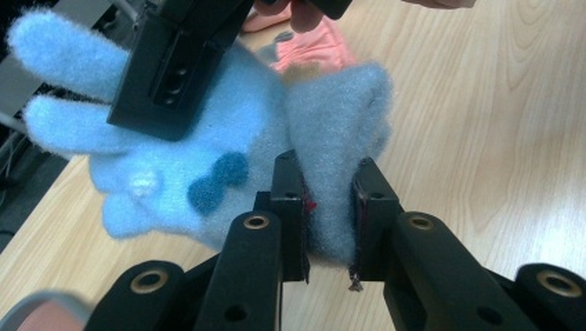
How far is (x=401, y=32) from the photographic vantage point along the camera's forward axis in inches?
12.18

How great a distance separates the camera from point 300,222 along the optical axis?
0.250 ft

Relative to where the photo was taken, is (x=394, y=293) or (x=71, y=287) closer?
(x=394, y=293)

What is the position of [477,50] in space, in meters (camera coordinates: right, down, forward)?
(0.168, -0.105, 0.271)

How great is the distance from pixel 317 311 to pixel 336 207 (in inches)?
6.44

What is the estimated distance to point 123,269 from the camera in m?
0.294

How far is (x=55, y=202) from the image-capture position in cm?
37.5

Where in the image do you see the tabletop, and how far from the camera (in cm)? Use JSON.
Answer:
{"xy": [498, 138], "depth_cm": 23.1}

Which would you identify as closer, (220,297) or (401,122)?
(220,297)

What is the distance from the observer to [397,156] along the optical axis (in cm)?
25.1

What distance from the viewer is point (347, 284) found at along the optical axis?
0.220 metres

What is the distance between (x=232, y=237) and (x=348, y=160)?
4.3 centimetres

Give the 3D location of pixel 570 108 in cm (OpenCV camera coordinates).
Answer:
(20.7, -4.3, 22.3)

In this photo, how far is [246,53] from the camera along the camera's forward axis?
0.428 ft

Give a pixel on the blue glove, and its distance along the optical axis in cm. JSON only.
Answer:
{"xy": [208, 138], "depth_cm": 12.8}

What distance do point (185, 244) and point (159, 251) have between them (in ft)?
0.098

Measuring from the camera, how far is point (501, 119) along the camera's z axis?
0.236 metres

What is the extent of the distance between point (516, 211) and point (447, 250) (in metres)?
0.189
